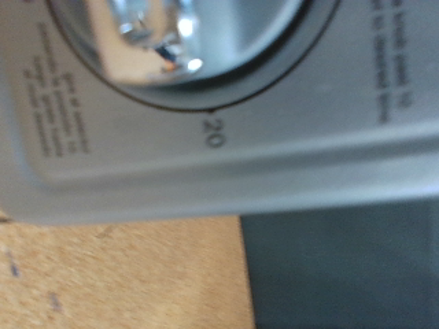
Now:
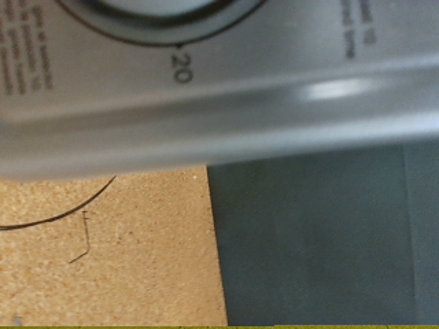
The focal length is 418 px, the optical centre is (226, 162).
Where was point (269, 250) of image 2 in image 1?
hidden
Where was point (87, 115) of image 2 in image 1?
[123, 177]
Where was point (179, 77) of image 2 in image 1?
[211, 141]
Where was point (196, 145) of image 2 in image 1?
[231, 205]
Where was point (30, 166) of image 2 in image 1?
[72, 223]
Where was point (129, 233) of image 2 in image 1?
hidden
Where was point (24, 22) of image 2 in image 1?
[56, 88]
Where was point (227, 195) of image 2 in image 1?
hidden
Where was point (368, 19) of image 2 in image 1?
[404, 82]
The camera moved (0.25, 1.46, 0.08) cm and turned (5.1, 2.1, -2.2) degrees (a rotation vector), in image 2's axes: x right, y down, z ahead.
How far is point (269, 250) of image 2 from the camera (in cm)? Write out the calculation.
In image 1: hidden, so can't triangulate
Depth ≈ 44.1 cm
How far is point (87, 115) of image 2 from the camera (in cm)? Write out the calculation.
In image 1: (123, 177)
Lens distortion: small
Corrected for the turn = (123, 177) rotated by (-5.1, -2.1, 2.2) degrees = (105, 210)
Shift in y = 210 - 115 = 95 px
Pixels from centre = 210 - 162 = 48 px
Depth = (focal length × move down - pixels from centre × move ahead) / shift = (418 × 1.46 - 48 × 0.08) / 95 = (610.28 - 3.84) / 95 = 606.44 / 95 = 6.4 cm
